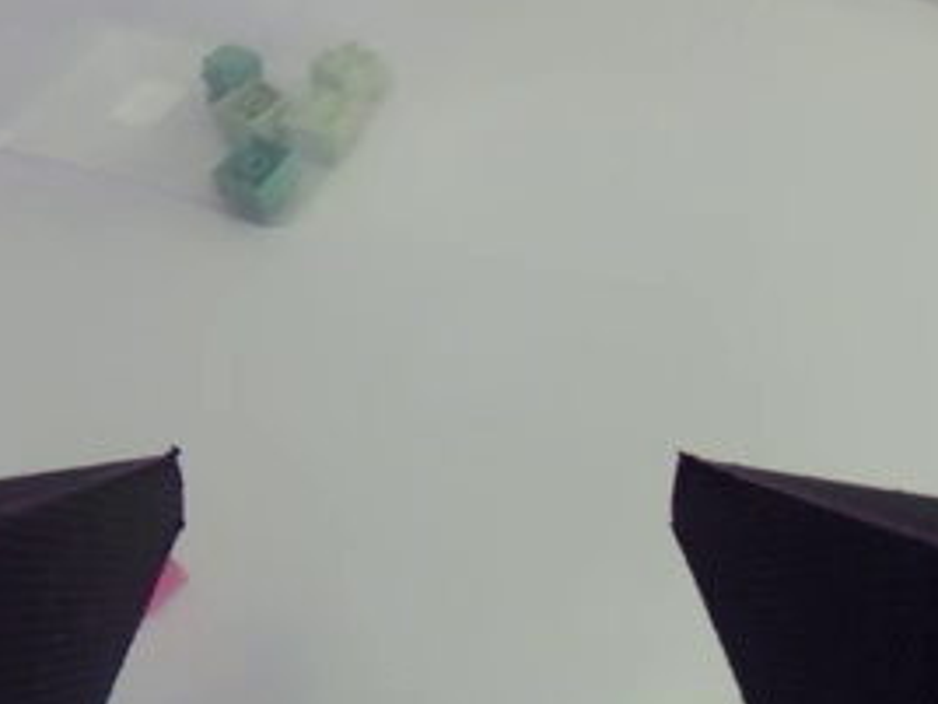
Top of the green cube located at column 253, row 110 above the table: 7.7 centimetres.
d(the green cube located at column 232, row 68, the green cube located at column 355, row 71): 9.9 centimetres.
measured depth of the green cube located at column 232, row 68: 31.0 centimetres.
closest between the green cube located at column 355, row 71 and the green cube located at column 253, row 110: The green cube located at column 253, row 110.
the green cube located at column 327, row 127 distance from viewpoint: 38.5 centimetres.
